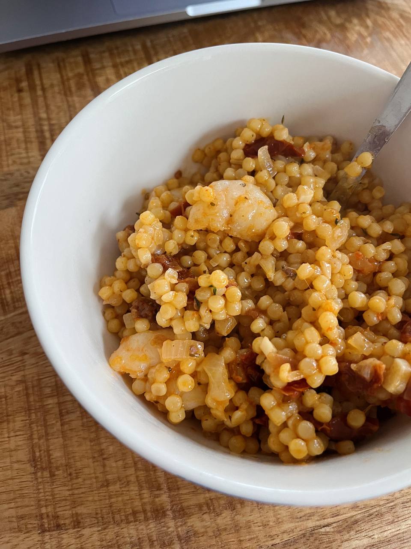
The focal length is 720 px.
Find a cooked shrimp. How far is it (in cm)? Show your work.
Pixel: (234, 210)
Edges: (191, 209), (273, 211)
Apparent size = sqrt((273 - 191)**2 + (211 - 209)**2) = 82 px
Actual size ~ 3.2 cm
Depth = focal length * actual size / apparent size = 720 * 3.2 / 82 = 28.1 cm
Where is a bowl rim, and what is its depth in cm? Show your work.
Pixel: (105, 408)
Edges: (102, 95), (227, 493)
Apparent size = sqrt((227 - 102)**2 + (493 - 95)**2) = 417 px
Actual size ~ 13.9 cm
Depth = focal length * actual size / apparent size = 720 * 13.9 / 417 = 24.0 cm
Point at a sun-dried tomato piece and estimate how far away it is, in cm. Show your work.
Pixel: (273, 147)
Edges: (244, 146), (305, 151)
Apparent size = sqrt((305 - 244)**2 + (151 - 146)**2) = 61 px
Actual size ~ 2.6 cm
Depth = focal length * actual size / apparent size = 720 * 2.6 / 61 = 30.7 cm
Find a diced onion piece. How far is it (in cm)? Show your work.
Pixel: (217, 378)
Edges: (210, 352), (223, 401)
Apparent size = sqrt((223 - 210)**2 + (401 - 352)**2) = 51 px
Actual size ~ 1.8 cm
Depth = focal length * actual size / apparent size = 720 * 1.8 / 51 = 25.4 cm
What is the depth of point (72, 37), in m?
0.40
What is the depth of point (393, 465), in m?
0.23
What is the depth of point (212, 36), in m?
0.41
